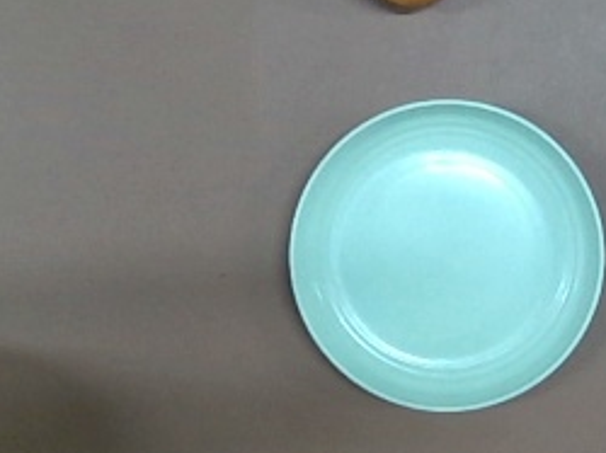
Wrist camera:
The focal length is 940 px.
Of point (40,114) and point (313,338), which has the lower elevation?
Point (40,114)
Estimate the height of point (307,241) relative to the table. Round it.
Roughly 2 centimeters
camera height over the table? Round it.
Roughly 61 centimeters
